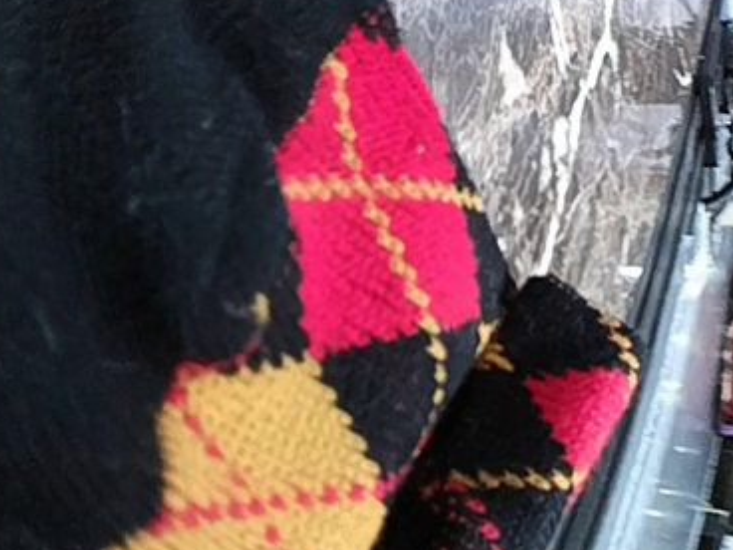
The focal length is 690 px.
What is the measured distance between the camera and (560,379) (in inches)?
3.88

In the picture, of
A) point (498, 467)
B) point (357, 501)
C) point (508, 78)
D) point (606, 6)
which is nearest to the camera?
point (357, 501)

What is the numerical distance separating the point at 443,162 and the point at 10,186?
0.177 ft

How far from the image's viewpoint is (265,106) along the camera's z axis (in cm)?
6.1

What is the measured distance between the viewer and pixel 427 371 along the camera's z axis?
81 millimetres

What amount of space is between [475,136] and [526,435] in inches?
2.29

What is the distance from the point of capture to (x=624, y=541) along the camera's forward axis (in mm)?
264

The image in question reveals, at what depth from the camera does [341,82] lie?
0.070 metres

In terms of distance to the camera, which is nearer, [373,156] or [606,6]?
[373,156]

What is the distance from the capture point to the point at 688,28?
35.6 cm

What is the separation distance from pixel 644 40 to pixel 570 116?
4.36 inches

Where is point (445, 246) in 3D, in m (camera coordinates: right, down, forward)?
(0.010, -0.004, 0.084)

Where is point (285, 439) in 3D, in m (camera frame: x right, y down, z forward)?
(-0.008, 0.016, 0.064)

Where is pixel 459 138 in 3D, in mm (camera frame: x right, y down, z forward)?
(16, -24, 120)

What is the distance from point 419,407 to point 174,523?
0.118ft

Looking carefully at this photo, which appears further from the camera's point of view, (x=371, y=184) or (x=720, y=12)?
(x=720, y=12)

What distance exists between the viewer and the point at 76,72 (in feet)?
0.145

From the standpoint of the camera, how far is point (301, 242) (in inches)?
2.65

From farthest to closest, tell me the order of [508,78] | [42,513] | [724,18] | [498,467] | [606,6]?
1. [724,18]
2. [606,6]
3. [508,78]
4. [498,467]
5. [42,513]

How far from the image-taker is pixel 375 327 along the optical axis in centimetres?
7.4

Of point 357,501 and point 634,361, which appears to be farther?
point 634,361

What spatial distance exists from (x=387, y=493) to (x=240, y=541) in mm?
22
